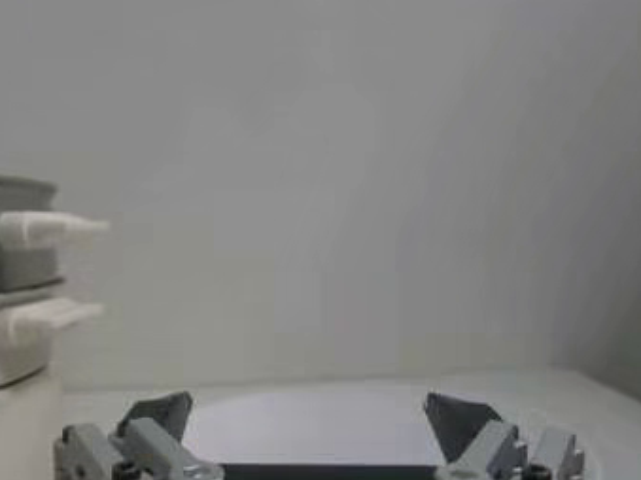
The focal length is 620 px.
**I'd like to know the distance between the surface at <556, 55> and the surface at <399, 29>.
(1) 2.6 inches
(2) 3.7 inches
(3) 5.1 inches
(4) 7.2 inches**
(4)

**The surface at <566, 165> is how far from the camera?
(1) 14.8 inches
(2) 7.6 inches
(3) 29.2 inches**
(3)

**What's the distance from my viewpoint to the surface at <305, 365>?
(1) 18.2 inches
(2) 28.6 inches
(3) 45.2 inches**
(2)

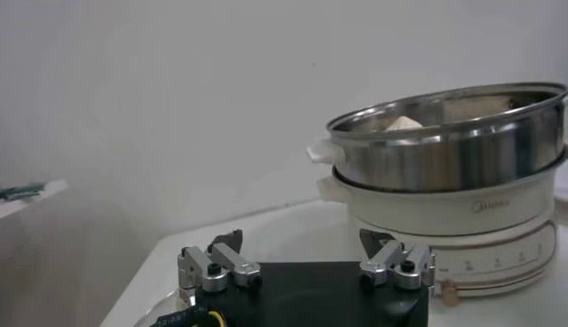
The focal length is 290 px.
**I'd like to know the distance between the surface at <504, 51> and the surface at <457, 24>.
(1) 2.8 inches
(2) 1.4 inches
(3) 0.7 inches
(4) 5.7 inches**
(4)

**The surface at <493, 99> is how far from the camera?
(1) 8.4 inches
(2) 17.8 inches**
(2)

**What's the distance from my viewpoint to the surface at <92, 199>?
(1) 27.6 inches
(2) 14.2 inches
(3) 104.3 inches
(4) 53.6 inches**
(1)

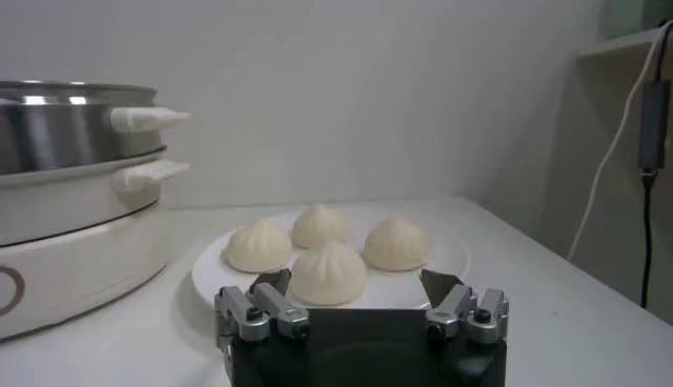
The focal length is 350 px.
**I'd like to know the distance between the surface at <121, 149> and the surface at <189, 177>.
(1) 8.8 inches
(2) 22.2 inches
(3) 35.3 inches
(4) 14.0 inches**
(4)

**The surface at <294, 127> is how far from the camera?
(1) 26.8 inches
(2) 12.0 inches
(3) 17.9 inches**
(1)

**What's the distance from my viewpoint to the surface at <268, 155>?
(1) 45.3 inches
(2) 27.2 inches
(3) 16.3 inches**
(2)

